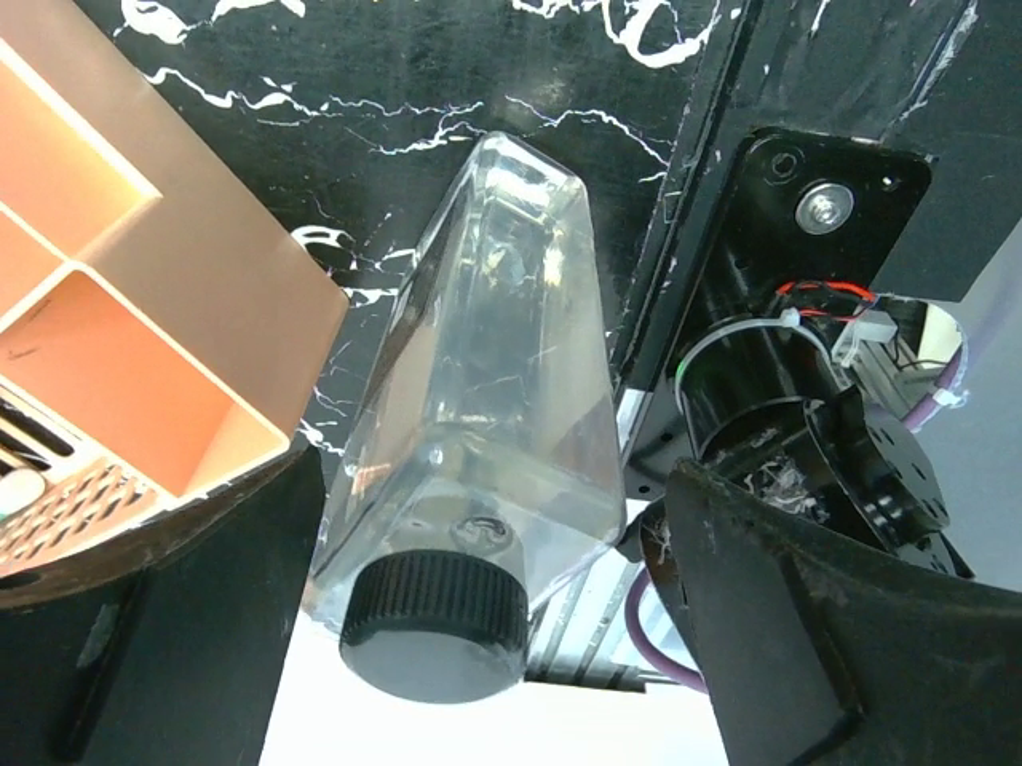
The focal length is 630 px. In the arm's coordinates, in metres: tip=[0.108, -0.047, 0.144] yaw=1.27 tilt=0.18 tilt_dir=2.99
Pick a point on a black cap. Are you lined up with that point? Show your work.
Black cap: at (435, 631)
Going straight down, the gripper lands at: (491, 466)
Error right in the image ≈ -0.008 m
Error up in the image ≈ 0.008 m (measured in the arm's xy plane; from this camera angle, the point appears below the landing spot)
Image right, in the arm's axes = (cos(yaw), sin(yaw)) = (cos(1.27), sin(1.27)) = (0.296, 0.955)
Image up, in the arm's axes = (-sin(yaw), cos(yaw)) = (-0.955, 0.296)
Move = error right · image right + error up · image up = -0.008 · (0.296, 0.955) + 0.008 · (-0.955, 0.296) = (-0.010, -0.005) m
New position = tip + move = (0.108, -0.047) + (-0.010, -0.005) = (0.098, -0.052) m
Length of the move = √((-0.010)² + (-0.005)²) = 0.011 m
Lined up (within 0.02 m)? 0.011 < 0.02, so yes
